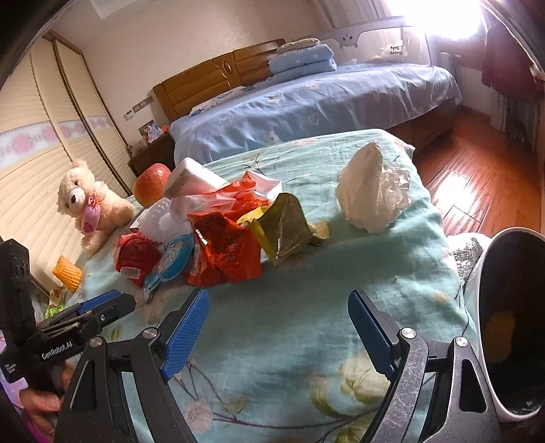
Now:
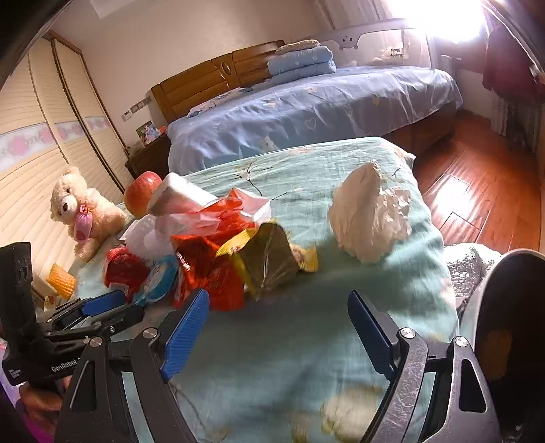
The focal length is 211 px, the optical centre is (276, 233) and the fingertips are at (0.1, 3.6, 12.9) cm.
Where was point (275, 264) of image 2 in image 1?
[288, 237]
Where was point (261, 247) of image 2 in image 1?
[275, 221]
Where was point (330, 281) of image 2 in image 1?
[341, 250]
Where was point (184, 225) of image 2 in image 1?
[200, 204]
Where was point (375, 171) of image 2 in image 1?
[377, 149]
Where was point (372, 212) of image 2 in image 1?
[376, 185]
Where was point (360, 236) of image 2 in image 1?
[366, 205]
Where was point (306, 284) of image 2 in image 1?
[318, 253]
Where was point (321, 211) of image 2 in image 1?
[328, 192]
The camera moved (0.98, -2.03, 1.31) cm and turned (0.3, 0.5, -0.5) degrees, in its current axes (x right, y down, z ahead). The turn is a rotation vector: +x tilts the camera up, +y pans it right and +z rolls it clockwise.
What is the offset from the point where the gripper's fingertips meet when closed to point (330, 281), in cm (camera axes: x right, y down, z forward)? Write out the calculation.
In image 1: (341, 250)
Lens distortion: too large to triangulate
Estimated depth: about 14.2 cm
Right of the camera: about 3.8 cm
Down from the camera: about 3.4 cm
From the fingertips = (right, down, depth) - fingertips = (3.8, 3.4, 14.2) - (0.1, 3.6, 12.9) = (3.7, -0.2, 1.3) cm
If I closed now, would that point be between the fingertips? maybe
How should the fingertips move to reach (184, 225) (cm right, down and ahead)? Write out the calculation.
In image 1: (200, 204)
Lens distortion: small
Corrected for the turn = (200, 204) rotated by (-0.3, -0.5, 0.5) degrees = (198, 204)
Disparity in y = 204 - 225 = -21 px
Pixels from centre = 204 - 233 = -29 px
Depth = (focal length * move down - pixels from centre * move ahead) / disparity = (211 * (-2.03) - (-29) * 1.31) / (-21) = (-428.33 - (-37.99)) / (-21) = -390.34 / (-21) = 18.6 cm
Right of the camera: about -8.8 cm
Down from the camera: about -0.8 cm
From the fingertips = (right, down, depth) - fingertips = (-8.8, -0.8, 18.6) - (0.1, 3.6, 12.9) = (-8.9, -4.4, 5.7) cm
If I closed now, would that point be between the fingertips? no
